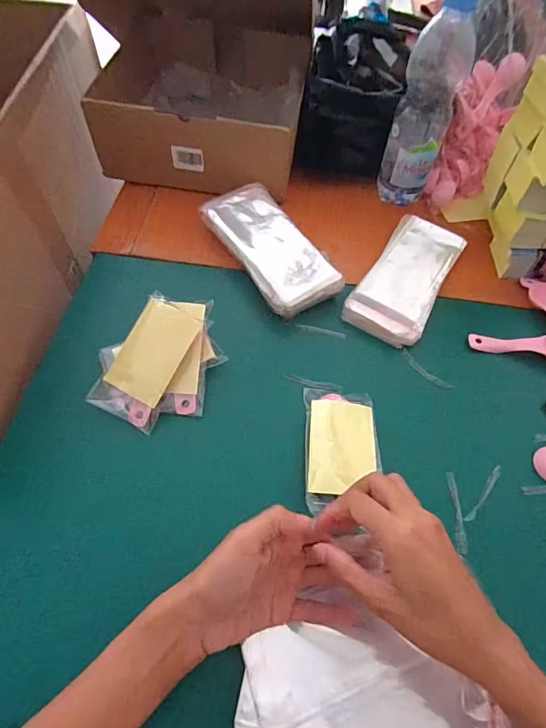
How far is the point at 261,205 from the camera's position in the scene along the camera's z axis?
518 millimetres

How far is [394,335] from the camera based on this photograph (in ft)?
1.47

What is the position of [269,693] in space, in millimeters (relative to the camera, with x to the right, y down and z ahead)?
(-2, 227, 288)

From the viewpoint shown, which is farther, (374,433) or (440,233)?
(440,233)

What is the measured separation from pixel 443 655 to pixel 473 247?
476 millimetres

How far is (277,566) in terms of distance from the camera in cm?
29.2

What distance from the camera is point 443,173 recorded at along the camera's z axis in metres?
0.58

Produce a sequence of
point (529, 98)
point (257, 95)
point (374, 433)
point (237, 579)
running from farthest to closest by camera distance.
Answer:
point (257, 95) > point (529, 98) > point (374, 433) > point (237, 579)

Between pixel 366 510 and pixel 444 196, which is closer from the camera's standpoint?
pixel 366 510

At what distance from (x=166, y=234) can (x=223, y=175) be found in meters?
0.11

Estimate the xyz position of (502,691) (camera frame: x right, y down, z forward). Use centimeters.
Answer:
(12.1, 17.3, 22.2)

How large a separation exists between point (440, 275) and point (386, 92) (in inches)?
9.85

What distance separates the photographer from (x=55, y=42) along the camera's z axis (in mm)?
492

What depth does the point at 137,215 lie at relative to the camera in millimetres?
549

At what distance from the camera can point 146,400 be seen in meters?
0.40

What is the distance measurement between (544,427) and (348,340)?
0.702ft

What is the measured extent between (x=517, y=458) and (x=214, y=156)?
1.607 feet

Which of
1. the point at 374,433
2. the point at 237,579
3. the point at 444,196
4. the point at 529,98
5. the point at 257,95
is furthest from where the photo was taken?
the point at 257,95

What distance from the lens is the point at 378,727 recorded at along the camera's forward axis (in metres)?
0.29

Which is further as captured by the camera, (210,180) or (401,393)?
(210,180)

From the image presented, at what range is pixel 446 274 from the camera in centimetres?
51.1

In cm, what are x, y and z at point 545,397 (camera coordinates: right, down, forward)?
(28.8, 3.6, 44.2)

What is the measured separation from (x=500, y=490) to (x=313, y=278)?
0.28 m
